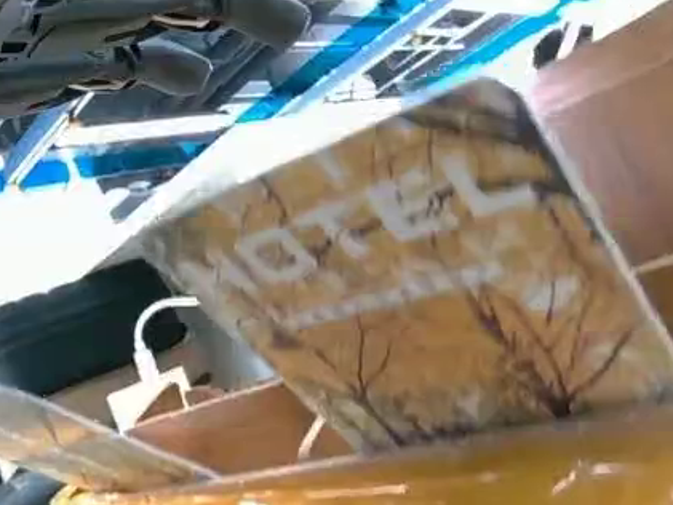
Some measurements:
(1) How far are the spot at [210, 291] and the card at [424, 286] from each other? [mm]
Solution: 31 mm
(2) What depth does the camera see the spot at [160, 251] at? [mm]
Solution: 94 mm
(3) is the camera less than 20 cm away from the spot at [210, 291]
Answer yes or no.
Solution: yes
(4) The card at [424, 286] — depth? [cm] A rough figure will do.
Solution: 8 cm
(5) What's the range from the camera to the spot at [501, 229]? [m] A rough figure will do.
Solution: 0.08 m
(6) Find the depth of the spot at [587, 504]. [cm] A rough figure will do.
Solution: 9 cm
